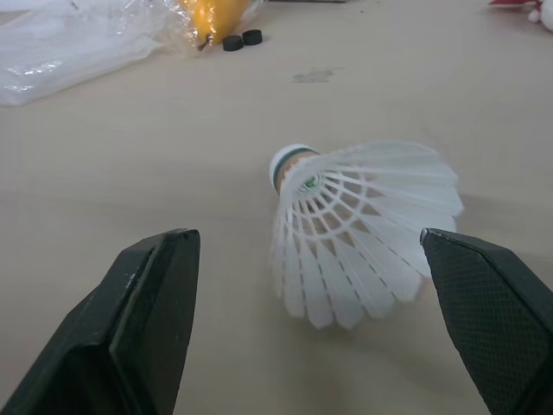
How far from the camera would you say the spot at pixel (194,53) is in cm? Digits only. 33.4
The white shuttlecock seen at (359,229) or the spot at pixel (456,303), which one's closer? spot at pixel (456,303)
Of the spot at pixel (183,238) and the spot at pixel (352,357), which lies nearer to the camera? spot at pixel (183,238)
